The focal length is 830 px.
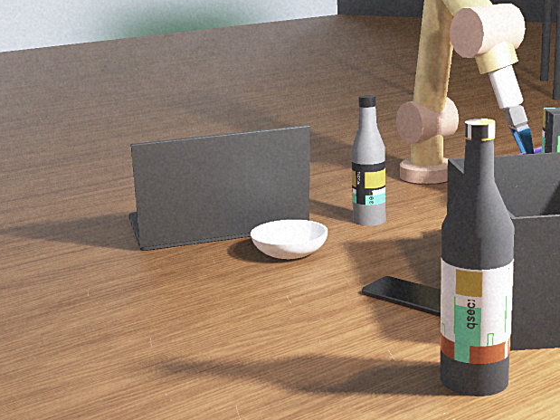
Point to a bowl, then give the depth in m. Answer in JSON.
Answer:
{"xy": [289, 235], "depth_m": 1.443}

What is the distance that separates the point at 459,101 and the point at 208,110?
0.806 m

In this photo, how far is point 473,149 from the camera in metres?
0.877

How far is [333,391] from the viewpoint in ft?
3.132

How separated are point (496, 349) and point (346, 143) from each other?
4.260ft

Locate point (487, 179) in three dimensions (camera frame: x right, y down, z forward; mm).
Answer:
(217, -32, 883)

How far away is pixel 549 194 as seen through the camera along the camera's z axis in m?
1.288

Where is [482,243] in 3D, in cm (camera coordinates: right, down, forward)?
(21.1, 3.5, 87.9)

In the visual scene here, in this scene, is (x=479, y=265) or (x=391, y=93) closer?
(x=479, y=265)

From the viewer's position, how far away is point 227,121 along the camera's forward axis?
100.15 inches

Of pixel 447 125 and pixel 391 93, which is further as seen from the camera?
pixel 391 93

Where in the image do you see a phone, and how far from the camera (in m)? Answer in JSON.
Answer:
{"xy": [405, 294], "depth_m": 1.191}

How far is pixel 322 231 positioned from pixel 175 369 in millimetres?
466

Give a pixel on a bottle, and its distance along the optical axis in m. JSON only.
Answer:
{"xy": [368, 167], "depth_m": 1.487}

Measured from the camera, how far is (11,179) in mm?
1983

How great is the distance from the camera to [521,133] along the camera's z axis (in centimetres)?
147.8

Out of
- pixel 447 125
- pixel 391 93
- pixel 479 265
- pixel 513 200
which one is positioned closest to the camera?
pixel 479 265

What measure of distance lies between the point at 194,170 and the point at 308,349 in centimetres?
46.4

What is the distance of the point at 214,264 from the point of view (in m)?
1.364

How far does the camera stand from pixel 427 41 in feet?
5.500
